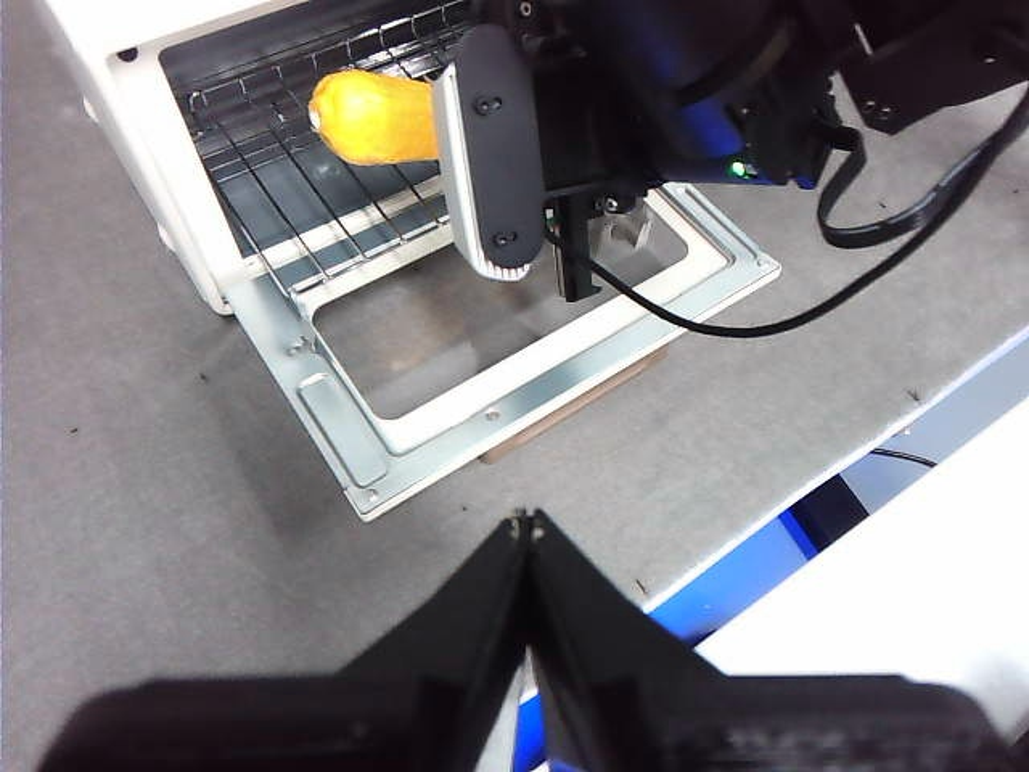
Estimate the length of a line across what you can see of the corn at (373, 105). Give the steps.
Actual size ≈ 3.6 cm
Edge pixels: (373, 73), (373, 164)
Size in pixels = 164 - 73 = 91 px
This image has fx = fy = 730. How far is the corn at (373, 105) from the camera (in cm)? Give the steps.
Depth = focal length × actual size / size in pixels = 730 × 3.6 / 91 = 28.9 cm
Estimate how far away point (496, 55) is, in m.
0.213
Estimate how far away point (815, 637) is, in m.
0.383
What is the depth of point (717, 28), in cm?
19.9
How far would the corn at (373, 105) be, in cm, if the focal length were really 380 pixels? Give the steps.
Depth = focal length × actual size / size in pixels = 380 × 3.6 / 91 = 15.0 cm
